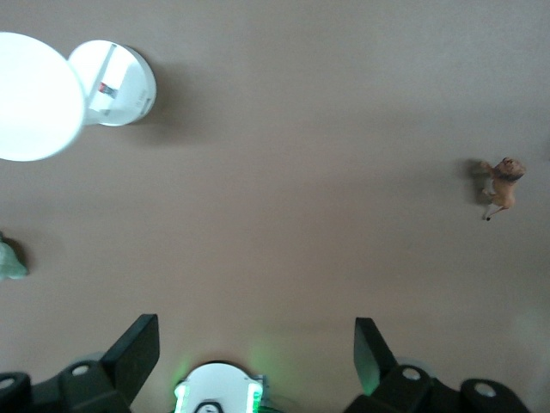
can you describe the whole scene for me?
it's a plain beige-grey surface with a white round-topped object at the upper left and a small brown lion figurine over on the right. a pale green object is cut off at the left edge. along the bottom you can see two dark gripper fingers and a white rounded part with glowing green lights between them.
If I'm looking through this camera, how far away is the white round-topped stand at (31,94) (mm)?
311mm
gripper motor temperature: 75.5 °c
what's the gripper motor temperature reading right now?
75.5 °c
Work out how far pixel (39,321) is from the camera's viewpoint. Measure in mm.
670mm
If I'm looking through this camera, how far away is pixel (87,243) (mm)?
608mm
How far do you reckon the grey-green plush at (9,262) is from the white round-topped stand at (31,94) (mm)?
424mm
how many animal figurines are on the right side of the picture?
just one
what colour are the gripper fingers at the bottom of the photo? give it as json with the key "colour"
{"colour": "black"}
